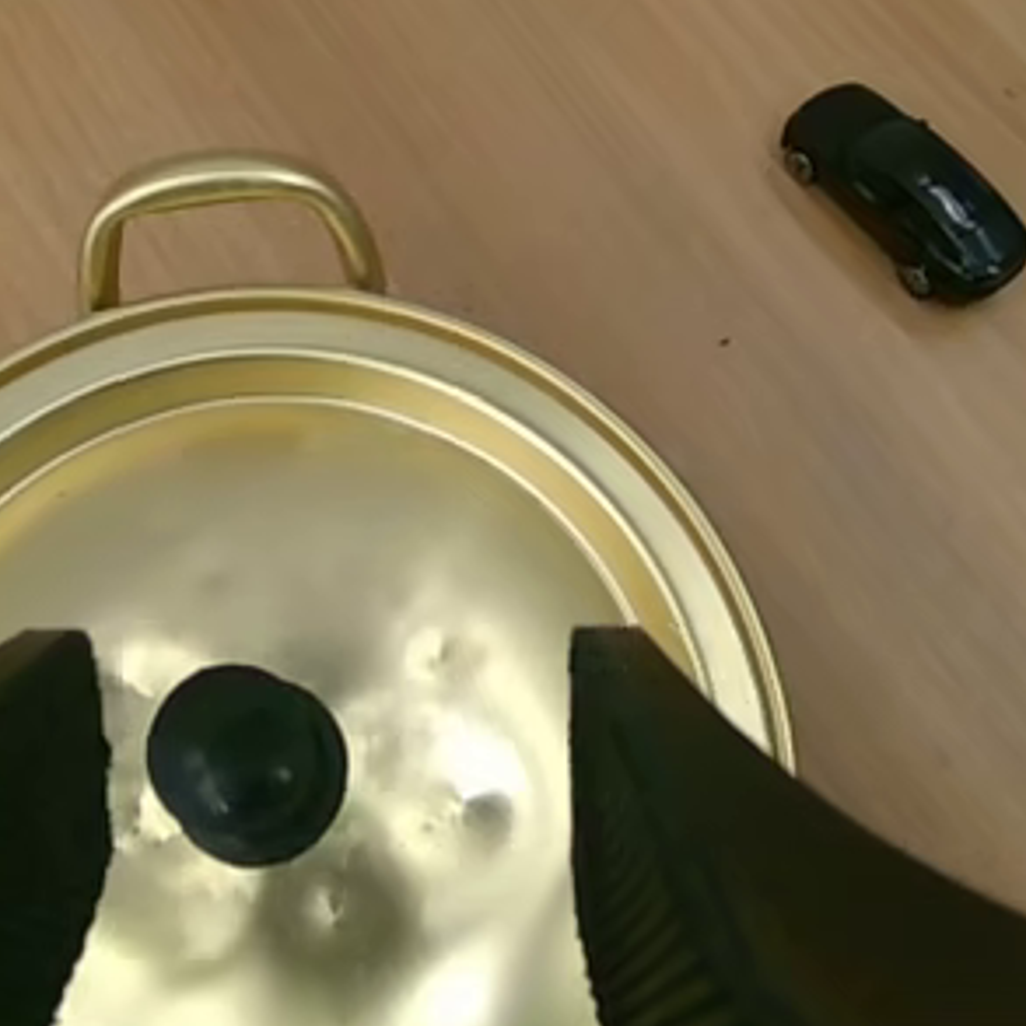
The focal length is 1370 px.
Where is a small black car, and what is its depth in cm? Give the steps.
Pixel: (908, 190)
Endpoints: (812, 99), (1002, 290)
Size in the image = √((1002 − 812)² + (290 − 99)²) = 269 px
True size ≈ 6.6 cm
Distance = focal length × true size / size in the image = 1370 × 6.6 / 269 = 33.6 cm
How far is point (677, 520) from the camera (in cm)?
23.3
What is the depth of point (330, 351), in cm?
24.2
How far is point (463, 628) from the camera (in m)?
0.224
